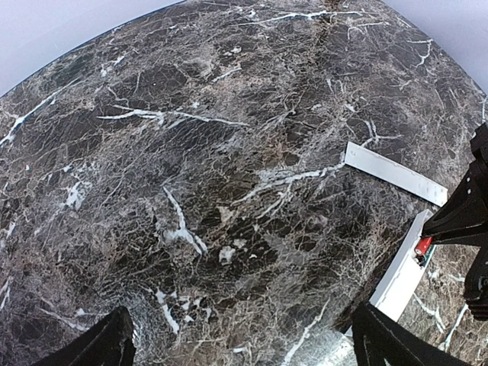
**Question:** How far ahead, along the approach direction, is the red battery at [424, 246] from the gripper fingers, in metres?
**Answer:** 0.095

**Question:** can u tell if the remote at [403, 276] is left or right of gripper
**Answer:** right

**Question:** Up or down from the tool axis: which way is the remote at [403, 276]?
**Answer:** down

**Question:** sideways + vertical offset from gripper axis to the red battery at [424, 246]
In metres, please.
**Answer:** right by 0.172, then down by 0.047

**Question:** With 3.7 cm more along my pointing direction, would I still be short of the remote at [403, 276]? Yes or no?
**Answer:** yes

